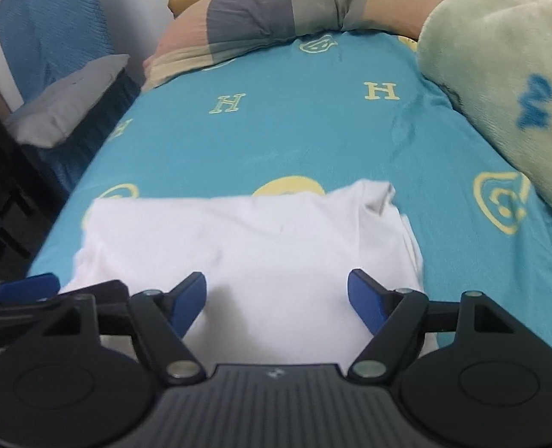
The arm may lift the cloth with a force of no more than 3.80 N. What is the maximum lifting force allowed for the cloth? 3.80 N
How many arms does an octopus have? An octopus has eight arms.
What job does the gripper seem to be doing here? Handling or folding laundry
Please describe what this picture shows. A black gripper reaches toward a folded white cloth on a blue-green sheet with yellow and white designs, with patterned fabrics and a grey cushion around it.
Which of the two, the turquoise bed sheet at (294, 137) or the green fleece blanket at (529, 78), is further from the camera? The turquoise bed sheet.
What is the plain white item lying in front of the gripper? It is a piece of white cloth that looks like a folded garment.
